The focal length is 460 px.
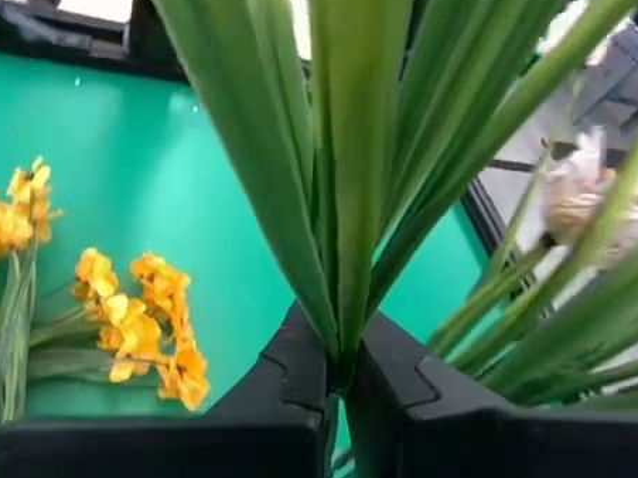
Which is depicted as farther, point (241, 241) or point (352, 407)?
point (241, 241)

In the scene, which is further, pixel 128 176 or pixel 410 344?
pixel 128 176

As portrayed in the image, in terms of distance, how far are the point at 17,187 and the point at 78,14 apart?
0.289 m

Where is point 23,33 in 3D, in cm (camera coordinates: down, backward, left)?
(-19.8, -41.4, 28.3)

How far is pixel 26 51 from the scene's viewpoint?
1.385 ft

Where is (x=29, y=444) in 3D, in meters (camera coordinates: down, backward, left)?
(0.015, -0.032, 0.021)

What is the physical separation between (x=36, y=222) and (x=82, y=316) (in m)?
0.075

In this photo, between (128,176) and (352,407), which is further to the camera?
(128,176)

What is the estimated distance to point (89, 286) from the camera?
0.302 meters

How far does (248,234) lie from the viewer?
412 millimetres

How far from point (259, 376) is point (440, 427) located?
2.6cm

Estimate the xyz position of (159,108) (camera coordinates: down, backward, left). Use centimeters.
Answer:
(-13.4, -45.8, 16.4)

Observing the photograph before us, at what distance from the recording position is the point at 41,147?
0.374 metres

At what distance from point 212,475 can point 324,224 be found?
0.176ft

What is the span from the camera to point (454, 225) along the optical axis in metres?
0.542

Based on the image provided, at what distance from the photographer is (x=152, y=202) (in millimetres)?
387

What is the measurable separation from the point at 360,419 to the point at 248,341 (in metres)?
0.279

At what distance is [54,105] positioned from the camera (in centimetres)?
40.5

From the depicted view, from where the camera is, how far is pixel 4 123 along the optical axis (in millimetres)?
372

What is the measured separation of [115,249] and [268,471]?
349 millimetres

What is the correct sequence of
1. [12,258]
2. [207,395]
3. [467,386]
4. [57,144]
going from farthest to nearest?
1. [57,144]
2. [207,395]
3. [12,258]
4. [467,386]

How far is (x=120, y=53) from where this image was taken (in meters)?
0.462

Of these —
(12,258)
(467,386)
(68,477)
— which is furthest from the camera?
(12,258)
